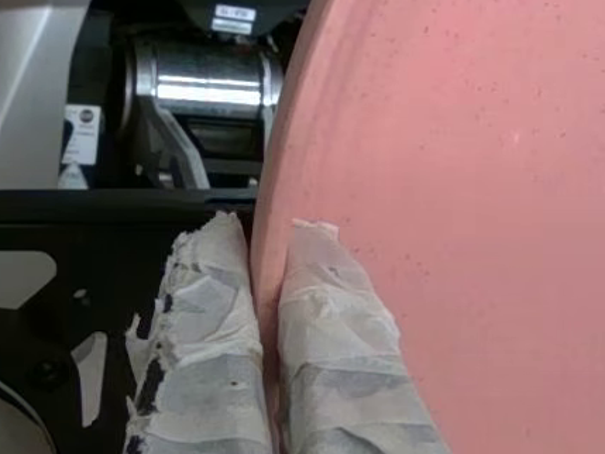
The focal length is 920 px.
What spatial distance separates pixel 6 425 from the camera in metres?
0.21

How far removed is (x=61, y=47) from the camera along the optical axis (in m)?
0.83

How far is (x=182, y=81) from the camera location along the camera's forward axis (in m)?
0.93

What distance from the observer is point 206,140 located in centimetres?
93.7

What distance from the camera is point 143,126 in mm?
907

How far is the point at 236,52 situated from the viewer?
95.0 centimetres

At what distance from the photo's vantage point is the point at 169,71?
0.92 meters

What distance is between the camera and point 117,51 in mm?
907
